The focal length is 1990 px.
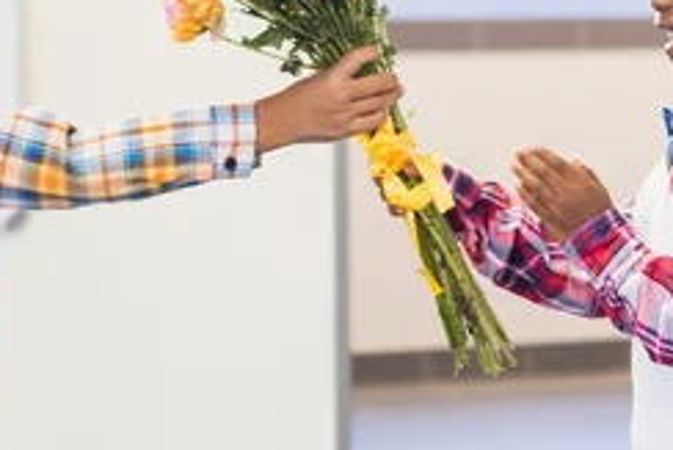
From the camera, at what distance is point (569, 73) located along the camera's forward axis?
19.7 ft

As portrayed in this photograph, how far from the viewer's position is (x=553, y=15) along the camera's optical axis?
236 inches

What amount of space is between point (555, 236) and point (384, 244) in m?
4.15

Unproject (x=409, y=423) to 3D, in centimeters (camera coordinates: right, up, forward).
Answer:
(20, -55, 549)

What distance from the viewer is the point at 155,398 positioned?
4074mm

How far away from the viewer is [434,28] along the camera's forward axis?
5.88 meters

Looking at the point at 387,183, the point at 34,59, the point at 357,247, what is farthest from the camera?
the point at 357,247

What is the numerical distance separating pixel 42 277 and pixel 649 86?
263 centimetres

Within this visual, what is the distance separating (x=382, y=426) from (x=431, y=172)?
3625 millimetres

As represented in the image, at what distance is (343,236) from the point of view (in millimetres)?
4128

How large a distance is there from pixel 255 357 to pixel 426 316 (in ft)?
6.37

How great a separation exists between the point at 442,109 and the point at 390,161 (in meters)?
4.05

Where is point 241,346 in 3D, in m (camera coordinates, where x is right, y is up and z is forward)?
(-0.20, -0.25, 4.10)

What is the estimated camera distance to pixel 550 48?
5982 millimetres

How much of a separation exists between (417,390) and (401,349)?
0.14 meters

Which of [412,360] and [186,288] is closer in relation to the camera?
[186,288]

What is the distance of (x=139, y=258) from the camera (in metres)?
4.04

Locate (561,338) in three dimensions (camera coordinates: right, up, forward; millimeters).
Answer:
(692, -348, 6133)

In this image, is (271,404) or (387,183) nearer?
(387,183)

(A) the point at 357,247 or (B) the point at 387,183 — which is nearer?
(B) the point at 387,183

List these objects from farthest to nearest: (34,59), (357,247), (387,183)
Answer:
(357,247) → (34,59) → (387,183)

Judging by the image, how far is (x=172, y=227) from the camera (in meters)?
4.05

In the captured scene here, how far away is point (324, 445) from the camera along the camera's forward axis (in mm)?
4149
